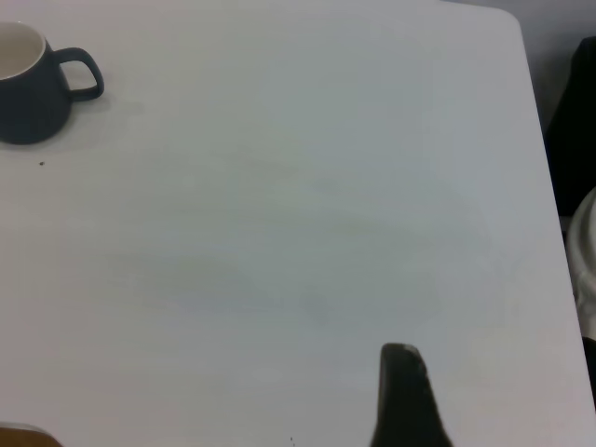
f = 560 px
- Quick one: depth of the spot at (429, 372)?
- 47.5 centimetres.
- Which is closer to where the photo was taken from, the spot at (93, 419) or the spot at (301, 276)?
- The spot at (93, 419).
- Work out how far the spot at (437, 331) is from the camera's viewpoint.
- 49.4 centimetres.
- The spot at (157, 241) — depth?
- 51.8 centimetres.
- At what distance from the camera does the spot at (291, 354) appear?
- 47.4 centimetres.
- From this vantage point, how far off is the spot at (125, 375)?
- 45.5 centimetres.
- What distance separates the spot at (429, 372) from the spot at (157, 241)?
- 26.4 centimetres.
